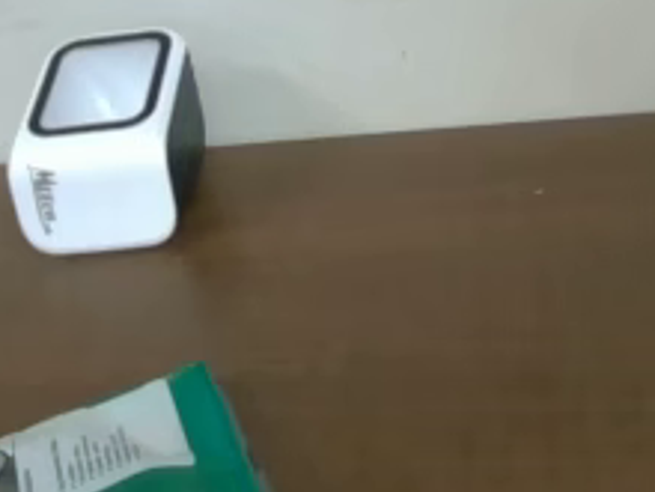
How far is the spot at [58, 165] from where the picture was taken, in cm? 53.0 cm
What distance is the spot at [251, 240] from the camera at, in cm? 53.4 cm
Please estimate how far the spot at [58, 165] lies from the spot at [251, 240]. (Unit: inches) 4.3 in
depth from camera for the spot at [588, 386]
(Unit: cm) 37.6 cm
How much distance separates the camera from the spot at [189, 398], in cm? 39.2 cm
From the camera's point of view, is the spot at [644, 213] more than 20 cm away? yes
